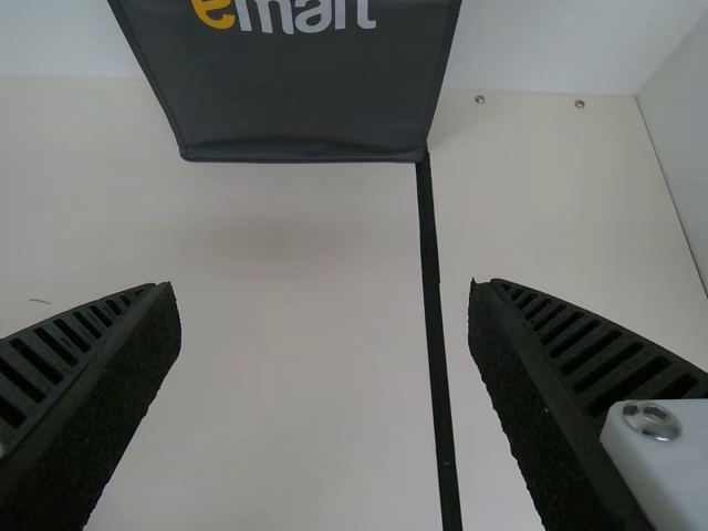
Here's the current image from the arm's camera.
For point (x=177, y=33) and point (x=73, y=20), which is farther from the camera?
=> point (x=73, y=20)
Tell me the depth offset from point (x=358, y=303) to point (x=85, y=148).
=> 7.0 cm
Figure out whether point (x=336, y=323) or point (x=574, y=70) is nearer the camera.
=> point (x=336, y=323)
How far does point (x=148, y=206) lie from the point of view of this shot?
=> 49.5 cm
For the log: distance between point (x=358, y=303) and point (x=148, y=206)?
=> 26.6 cm
